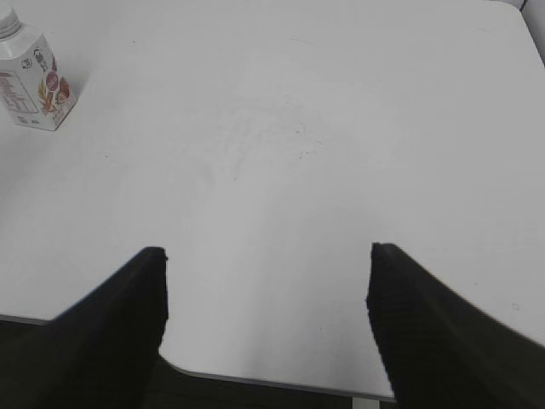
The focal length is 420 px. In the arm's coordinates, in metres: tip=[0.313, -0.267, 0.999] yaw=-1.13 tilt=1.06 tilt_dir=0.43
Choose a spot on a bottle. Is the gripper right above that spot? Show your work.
Bottle: pixel (33, 83)
Where the gripper would land: (259, 407)
Gap right in the image ≈ -0.217 m
Gap up in the image ≈ 0.275 m
Image right, in the arm's axes = (cos(yaw), sin(yaw)) = (cos(-1.13), sin(-1.13)) = (0.427, -0.904)
Image up, in the arm's axes = (-sin(yaw), cos(yaw)) = (0.904, 0.427)
Move = gap right · image right + gap up · image up = -0.217 · (0.427, -0.904) + 0.275 · (0.904, 0.427) = (0.156, 0.314) m
New position = tip + move = (0.313, -0.267) + (0.156, 0.314) = (0.469, 0.047) m
Length of the move = √(0.156² + 0.314²) = 0.351 m
Lined up (within 0.02 m)? 0.351 ≥ 0.02, so no
